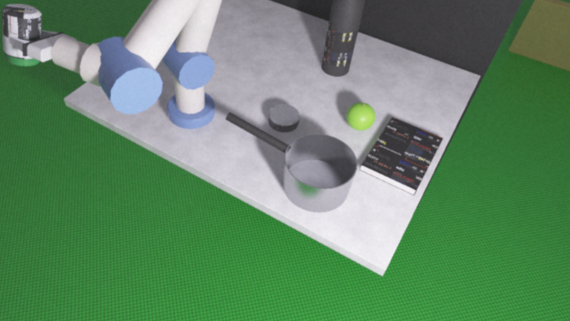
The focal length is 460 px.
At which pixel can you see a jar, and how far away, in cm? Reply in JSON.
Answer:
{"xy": [20, 28], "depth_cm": 83.0}

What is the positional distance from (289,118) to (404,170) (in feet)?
1.060

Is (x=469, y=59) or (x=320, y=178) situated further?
(x=469, y=59)

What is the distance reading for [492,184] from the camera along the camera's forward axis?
2.182 meters

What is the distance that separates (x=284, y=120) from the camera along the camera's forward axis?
1.252m

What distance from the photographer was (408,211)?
1.132m

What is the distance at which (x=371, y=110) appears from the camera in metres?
1.258

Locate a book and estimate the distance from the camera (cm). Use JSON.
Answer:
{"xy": [401, 155], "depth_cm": 122.2}

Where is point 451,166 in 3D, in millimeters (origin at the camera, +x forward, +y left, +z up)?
(2235, -776, -26)

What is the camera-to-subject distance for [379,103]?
4.532ft

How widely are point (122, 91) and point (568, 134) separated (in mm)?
2374

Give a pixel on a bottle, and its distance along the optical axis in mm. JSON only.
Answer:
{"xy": [343, 27], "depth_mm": 1318}

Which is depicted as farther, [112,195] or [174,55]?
[112,195]

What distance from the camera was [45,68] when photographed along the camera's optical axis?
246.9cm

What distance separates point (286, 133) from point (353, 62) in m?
0.397

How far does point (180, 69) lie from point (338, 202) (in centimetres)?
48.9

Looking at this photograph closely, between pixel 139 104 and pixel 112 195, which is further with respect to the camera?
pixel 112 195

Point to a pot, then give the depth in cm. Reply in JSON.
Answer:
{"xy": [311, 167], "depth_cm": 119.0}

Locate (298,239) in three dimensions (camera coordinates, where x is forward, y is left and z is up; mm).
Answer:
(1896, -52, -321)

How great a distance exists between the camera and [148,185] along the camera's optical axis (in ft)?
6.586

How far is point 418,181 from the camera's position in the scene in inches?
46.00
